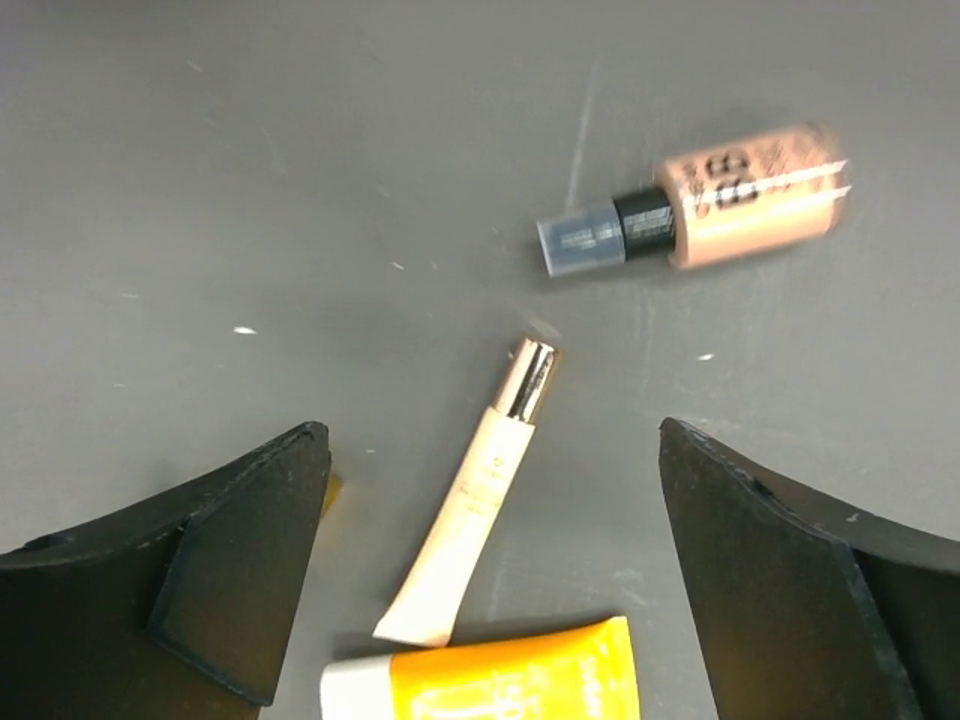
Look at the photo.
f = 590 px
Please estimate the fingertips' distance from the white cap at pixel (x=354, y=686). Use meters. 0.132 m
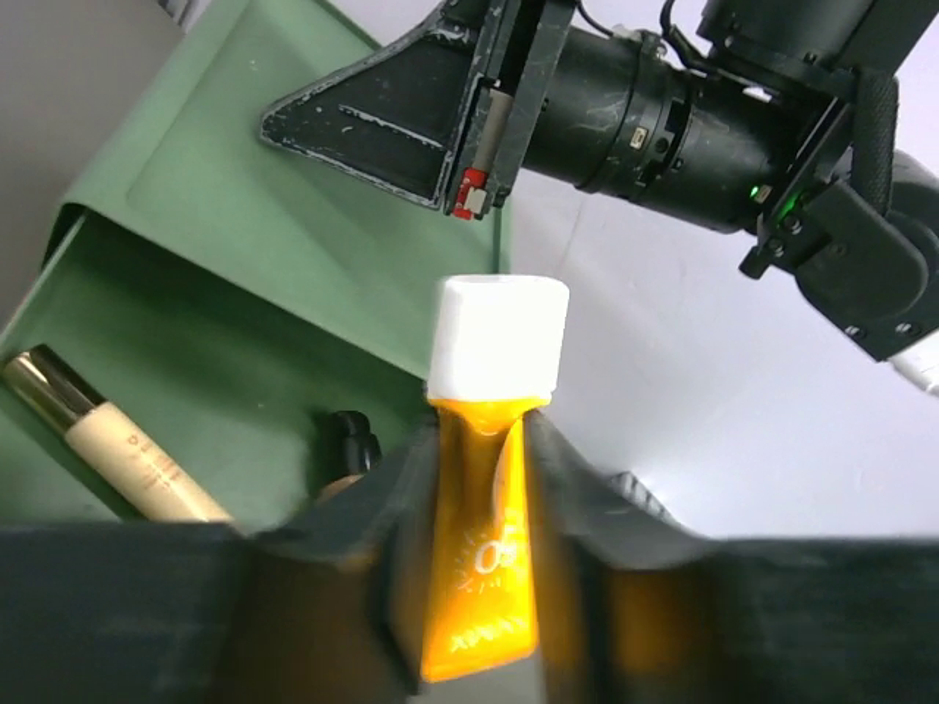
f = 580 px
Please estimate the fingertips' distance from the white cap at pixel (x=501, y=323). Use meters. 0.029 m
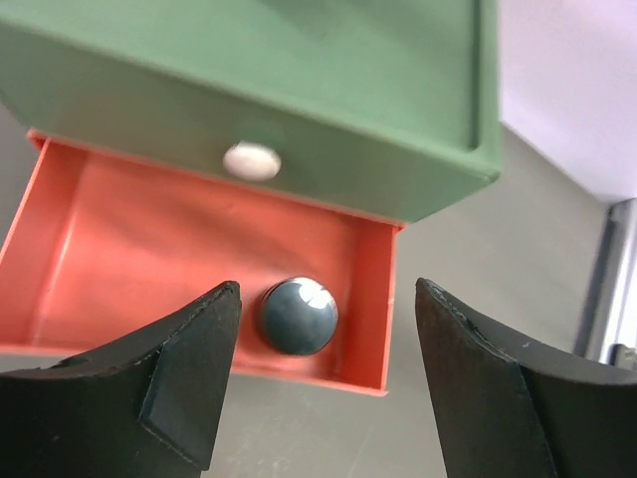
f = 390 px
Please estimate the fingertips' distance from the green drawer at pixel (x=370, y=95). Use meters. 0.074 m
